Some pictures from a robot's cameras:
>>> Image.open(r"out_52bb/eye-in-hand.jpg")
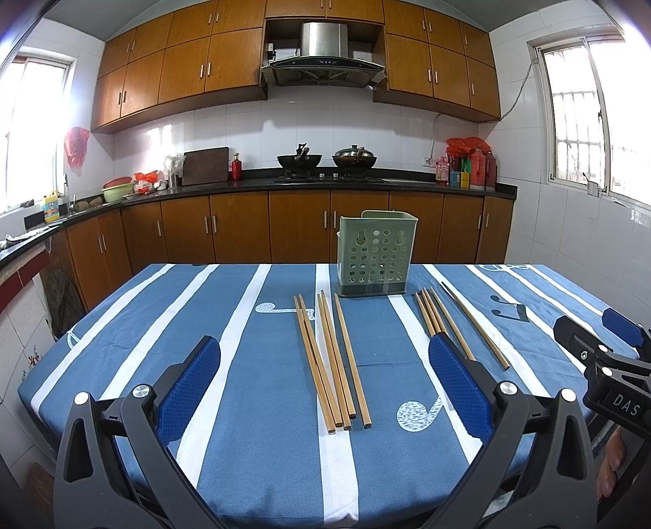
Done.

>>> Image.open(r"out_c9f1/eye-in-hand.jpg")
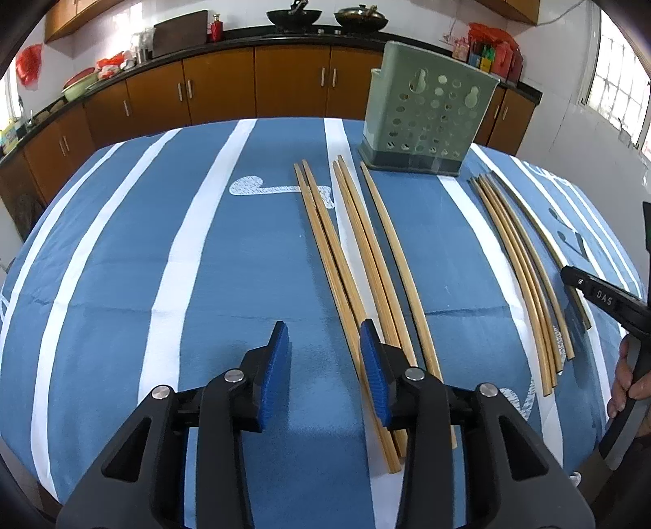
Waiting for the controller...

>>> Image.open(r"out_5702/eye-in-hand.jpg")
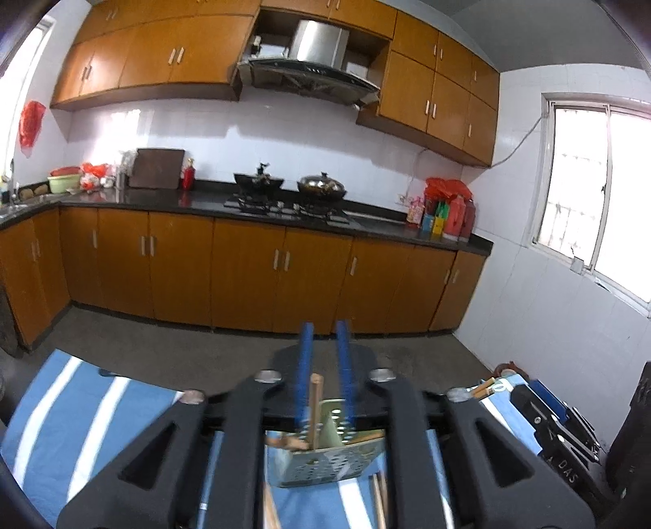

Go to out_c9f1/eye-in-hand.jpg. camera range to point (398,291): 16.3 cm.
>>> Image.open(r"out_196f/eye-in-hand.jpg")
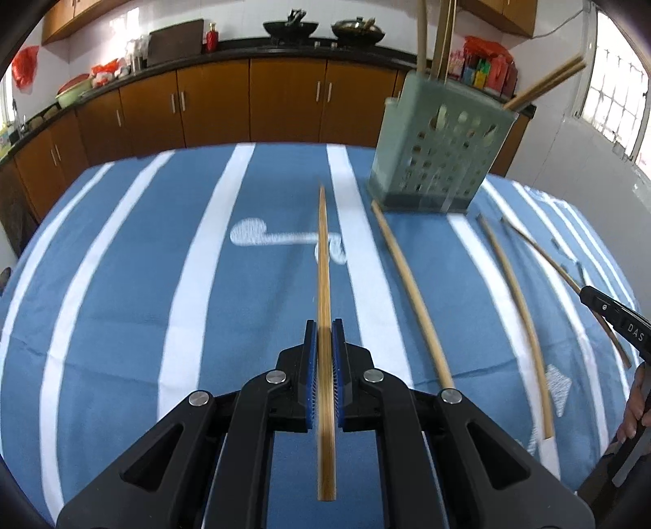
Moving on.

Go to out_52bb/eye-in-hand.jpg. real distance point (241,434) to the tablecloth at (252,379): 7.6 cm.
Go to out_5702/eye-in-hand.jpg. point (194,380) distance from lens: 102.5 cm.
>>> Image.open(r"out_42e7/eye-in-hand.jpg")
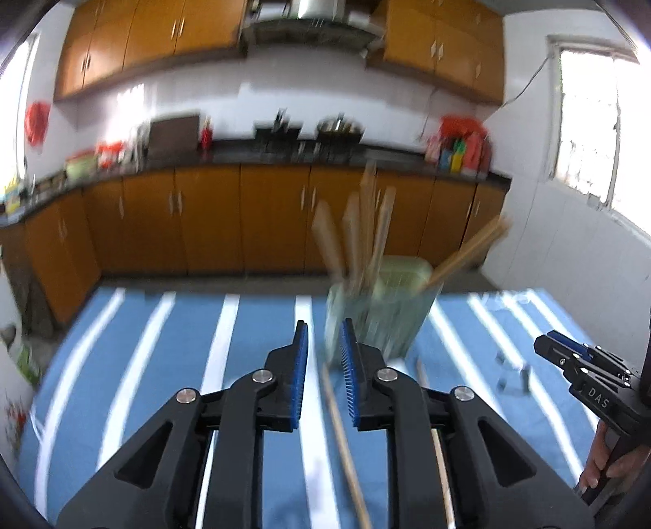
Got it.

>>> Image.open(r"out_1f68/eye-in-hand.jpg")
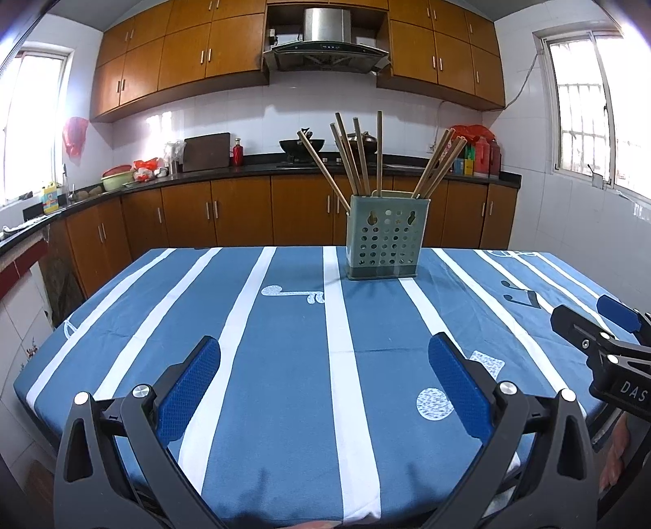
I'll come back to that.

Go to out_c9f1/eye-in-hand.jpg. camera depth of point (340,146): 28.7 cm.
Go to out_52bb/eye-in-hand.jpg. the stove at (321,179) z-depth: 156.1 cm.
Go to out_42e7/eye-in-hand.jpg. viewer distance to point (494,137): 157.0 cm.
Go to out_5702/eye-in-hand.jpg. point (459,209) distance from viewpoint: 168.1 cm.
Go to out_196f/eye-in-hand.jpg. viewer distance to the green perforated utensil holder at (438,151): 20.1 cm.
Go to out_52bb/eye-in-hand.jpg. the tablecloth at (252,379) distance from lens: 25.4 cm.
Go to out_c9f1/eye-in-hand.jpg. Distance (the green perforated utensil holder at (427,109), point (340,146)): 12.0 cm.
